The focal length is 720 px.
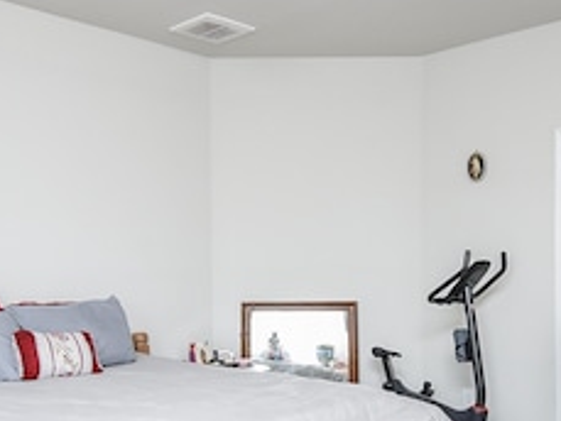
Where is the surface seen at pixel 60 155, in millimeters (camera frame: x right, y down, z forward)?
(-1219, -288, 4044)

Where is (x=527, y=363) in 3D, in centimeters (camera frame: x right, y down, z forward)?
(149, 93, 421)

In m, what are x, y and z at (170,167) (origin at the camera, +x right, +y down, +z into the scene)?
(-0.70, -0.25, 4.61)

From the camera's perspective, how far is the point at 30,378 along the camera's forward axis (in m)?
3.12

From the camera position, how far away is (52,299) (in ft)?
12.9

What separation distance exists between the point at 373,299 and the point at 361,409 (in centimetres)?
218

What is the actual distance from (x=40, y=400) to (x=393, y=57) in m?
3.24

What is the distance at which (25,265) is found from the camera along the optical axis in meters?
3.82

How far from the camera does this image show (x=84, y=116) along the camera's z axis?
13.7ft

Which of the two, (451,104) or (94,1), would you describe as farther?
(451,104)

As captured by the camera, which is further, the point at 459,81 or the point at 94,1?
the point at 459,81

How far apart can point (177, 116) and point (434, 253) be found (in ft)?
6.19

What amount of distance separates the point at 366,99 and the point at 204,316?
1802mm

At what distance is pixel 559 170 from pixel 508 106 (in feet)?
1.69

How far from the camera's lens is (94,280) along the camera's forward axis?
4137mm

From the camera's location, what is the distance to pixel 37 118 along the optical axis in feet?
13.0

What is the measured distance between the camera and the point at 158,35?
442cm

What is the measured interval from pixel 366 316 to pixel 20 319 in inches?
88.0

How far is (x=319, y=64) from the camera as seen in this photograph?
15.9 ft

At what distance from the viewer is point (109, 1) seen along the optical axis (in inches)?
152

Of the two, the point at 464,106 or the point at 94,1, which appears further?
the point at 464,106
